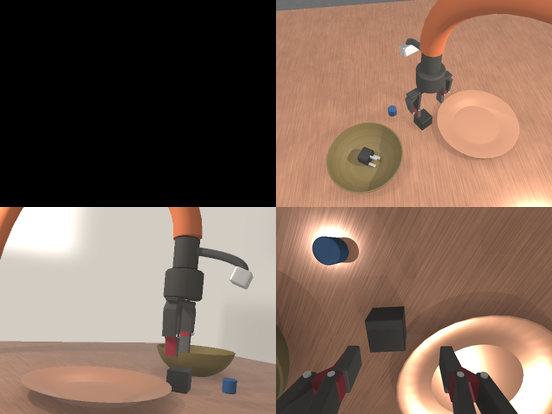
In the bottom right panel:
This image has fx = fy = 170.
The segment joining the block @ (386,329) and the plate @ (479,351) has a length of 4.9 inches.
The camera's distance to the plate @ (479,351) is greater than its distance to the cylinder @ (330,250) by 2.5 inches.
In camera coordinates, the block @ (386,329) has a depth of 6.4 inches.
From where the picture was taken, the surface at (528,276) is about 7.1 inches away.
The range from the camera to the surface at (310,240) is 6.5 inches.
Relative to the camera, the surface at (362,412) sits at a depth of 10.0 inches.
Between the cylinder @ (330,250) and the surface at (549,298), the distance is 9.3 inches.
